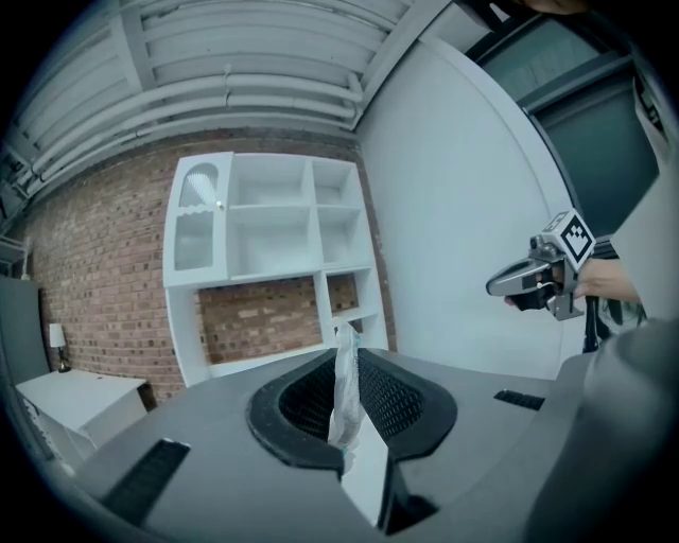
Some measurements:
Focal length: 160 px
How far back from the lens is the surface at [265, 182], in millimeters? 912 millimeters
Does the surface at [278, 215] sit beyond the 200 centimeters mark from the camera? nope
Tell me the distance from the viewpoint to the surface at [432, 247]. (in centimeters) 87.0 centimeters
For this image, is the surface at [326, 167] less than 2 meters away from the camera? yep
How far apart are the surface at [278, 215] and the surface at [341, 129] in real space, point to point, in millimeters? 1265 millimeters
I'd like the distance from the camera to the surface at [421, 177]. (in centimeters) 84.6 centimeters
